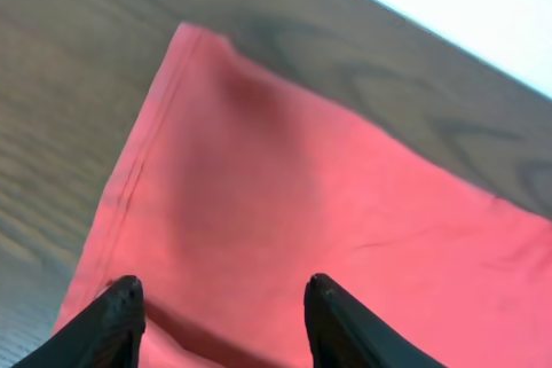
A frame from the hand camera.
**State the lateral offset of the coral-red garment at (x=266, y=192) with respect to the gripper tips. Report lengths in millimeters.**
33 millimeters right or so.

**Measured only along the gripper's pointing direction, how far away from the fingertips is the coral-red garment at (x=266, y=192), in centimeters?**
18.3 centimeters forward.

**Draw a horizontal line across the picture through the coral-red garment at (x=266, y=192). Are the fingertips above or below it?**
In the picture, the fingertips are below the coral-red garment at (x=266, y=192).

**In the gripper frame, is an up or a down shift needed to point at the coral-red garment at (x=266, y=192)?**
It's down in the gripper's frame.

